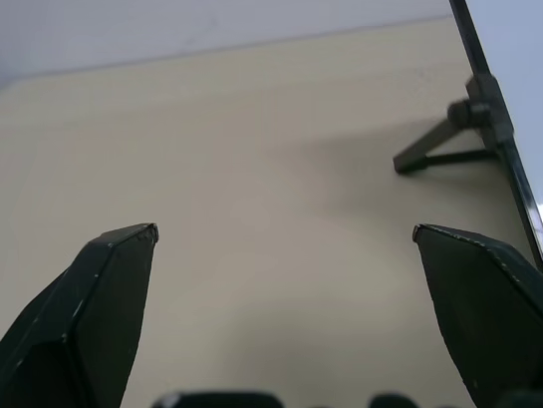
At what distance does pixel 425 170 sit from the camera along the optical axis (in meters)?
0.259

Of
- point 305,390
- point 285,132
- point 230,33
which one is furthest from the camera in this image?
point 230,33

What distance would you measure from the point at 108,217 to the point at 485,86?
0.225 meters

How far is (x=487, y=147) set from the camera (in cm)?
16.6

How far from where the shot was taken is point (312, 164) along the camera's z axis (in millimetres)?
279

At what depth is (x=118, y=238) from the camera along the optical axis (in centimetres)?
7.9

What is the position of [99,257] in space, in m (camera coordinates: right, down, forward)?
(-0.031, 0.010, 0.070)

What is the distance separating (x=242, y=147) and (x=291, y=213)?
3.64 inches

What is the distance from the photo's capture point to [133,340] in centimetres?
8.2

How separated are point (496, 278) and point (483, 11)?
0.158m

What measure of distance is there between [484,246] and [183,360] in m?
0.128

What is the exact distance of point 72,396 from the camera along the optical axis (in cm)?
6.2

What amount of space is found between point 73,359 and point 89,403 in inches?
0.40

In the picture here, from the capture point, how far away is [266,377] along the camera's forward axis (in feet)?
0.513

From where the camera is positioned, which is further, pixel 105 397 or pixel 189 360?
pixel 189 360

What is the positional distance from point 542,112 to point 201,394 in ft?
0.583

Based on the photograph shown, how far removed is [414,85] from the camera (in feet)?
1.167

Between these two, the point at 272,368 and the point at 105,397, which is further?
the point at 272,368

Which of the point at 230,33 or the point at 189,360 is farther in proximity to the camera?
the point at 230,33

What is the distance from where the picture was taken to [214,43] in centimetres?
50.3

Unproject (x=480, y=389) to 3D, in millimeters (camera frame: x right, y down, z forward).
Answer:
(40, 36, 76)

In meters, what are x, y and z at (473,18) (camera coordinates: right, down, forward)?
(0.092, -0.084, 0.180)

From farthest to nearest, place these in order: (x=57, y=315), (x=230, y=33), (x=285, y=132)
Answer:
(x=230, y=33) > (x=285, y=132) > (x=57, y=315)
